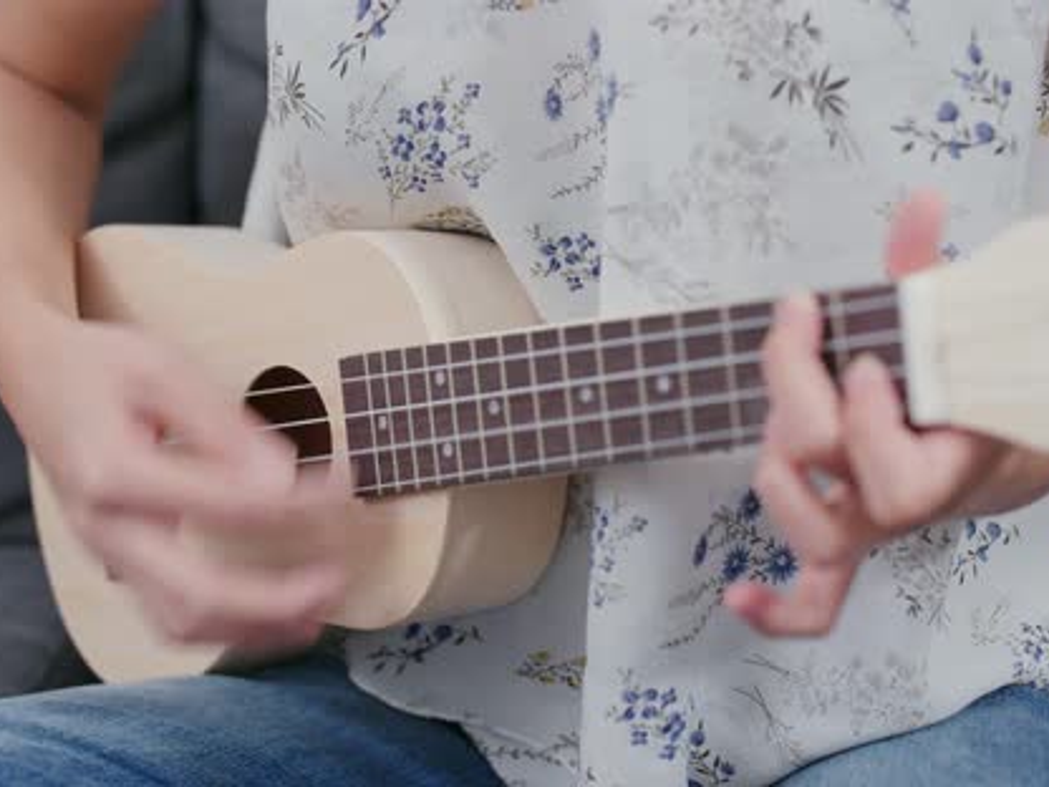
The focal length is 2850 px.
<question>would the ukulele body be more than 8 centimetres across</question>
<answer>Yes</answer>
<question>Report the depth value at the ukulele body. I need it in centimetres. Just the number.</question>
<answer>88.9</answer>
